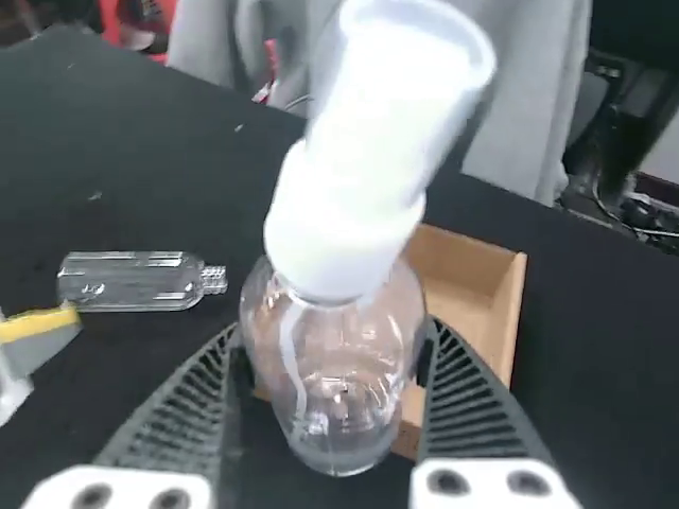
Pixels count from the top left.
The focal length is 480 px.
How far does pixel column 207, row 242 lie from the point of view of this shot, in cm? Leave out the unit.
39.2

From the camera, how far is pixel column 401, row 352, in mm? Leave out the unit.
113

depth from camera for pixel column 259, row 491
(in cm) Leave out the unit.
27.5

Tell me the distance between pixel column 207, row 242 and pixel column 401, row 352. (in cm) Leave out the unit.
30.5

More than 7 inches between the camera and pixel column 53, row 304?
Yep.

